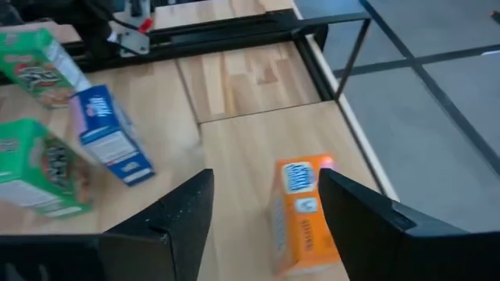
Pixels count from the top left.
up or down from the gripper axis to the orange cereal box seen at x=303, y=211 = down
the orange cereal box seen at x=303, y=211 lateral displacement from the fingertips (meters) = right by 0.023
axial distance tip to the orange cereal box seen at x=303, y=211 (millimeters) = 38
